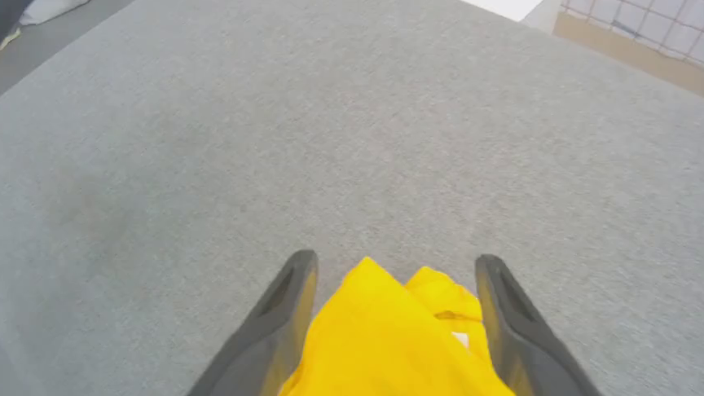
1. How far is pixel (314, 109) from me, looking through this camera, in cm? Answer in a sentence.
Pixel (314, 109) sits 34.8 cm from the camera.
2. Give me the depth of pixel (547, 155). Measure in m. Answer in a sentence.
In camera coordinates, pixel (547, 155) has a depth of 0.287 m.
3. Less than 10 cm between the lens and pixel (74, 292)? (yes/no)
no
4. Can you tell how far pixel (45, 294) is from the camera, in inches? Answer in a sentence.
Looking through the camera, pixel (45, 294) is about 12.1 in away.
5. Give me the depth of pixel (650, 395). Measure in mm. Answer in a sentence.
Pixel (650, 395) is at a depth of 191 mm.
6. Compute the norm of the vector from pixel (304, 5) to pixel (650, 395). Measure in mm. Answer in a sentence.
Going straight from pixel (304, 5) to pixel (650, 395) covers 452 mm.
